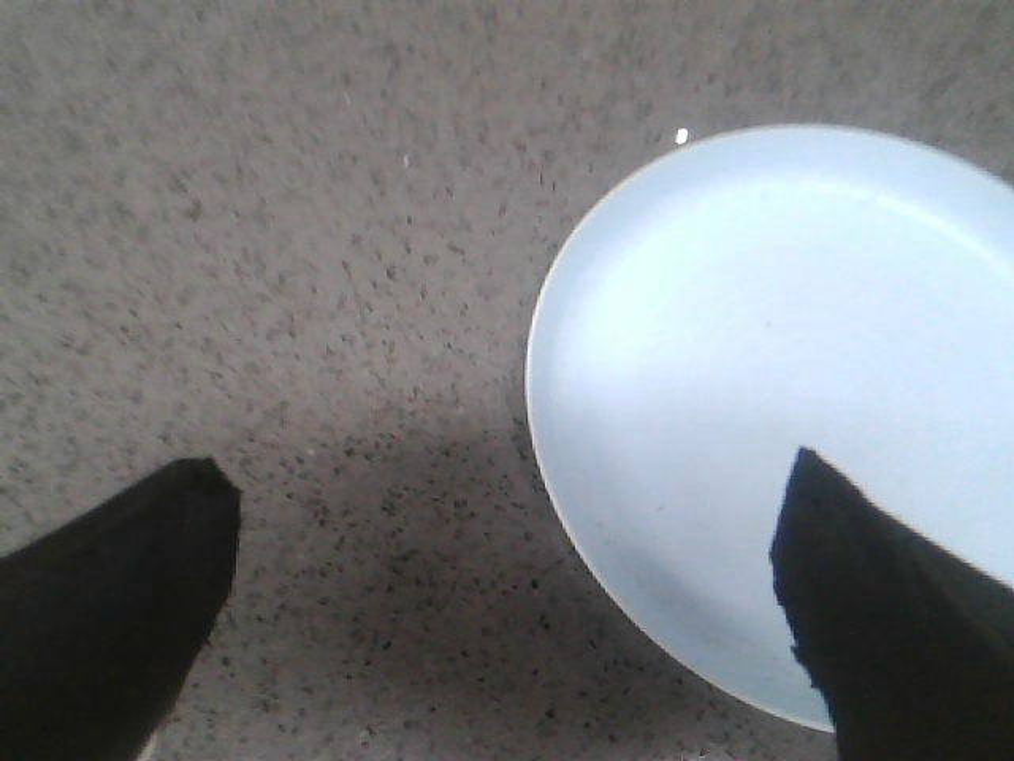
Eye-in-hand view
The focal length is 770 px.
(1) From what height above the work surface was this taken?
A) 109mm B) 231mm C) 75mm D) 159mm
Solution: B
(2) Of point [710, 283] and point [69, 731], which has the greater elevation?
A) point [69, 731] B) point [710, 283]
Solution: A
